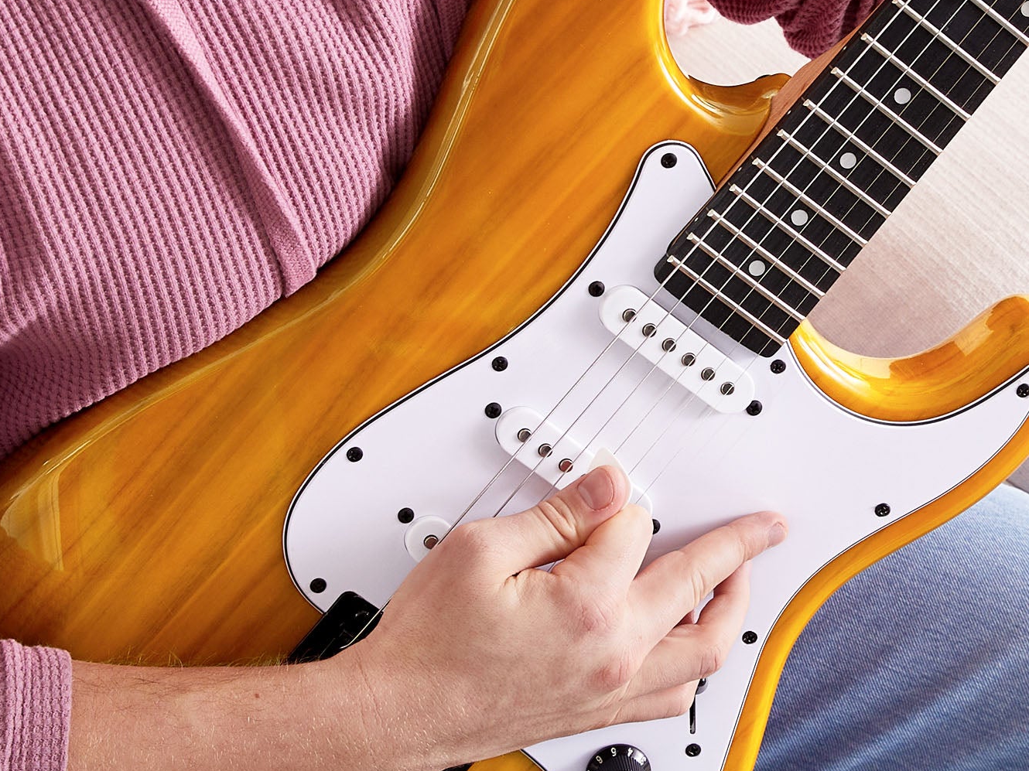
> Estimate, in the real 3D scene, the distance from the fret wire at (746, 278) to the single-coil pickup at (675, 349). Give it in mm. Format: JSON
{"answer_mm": 40}
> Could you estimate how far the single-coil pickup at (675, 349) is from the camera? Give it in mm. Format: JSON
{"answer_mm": 672}
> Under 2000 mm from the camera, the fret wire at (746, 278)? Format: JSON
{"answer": true}
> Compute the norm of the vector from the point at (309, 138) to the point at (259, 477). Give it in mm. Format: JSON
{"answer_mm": 137}
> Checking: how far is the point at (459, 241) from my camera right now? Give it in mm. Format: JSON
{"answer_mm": 667}
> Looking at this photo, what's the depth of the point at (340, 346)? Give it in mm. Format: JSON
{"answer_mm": 669}
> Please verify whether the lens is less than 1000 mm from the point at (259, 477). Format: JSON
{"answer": true}
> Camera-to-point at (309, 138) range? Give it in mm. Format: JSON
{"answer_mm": 645}
